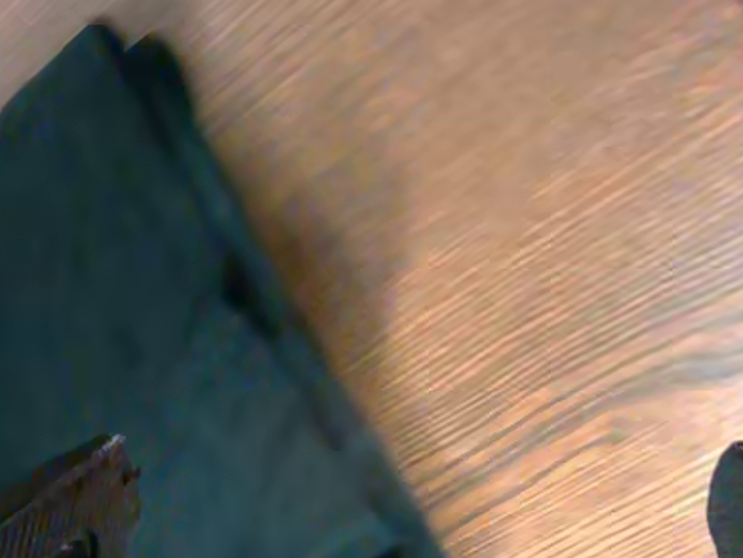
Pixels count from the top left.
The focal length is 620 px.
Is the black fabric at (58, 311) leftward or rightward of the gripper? Going by the photo, left.
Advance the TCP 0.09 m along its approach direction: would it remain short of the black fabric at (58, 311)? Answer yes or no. yes
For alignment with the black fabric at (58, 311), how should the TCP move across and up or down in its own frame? Go 0.155 m left and 0.063 m down.
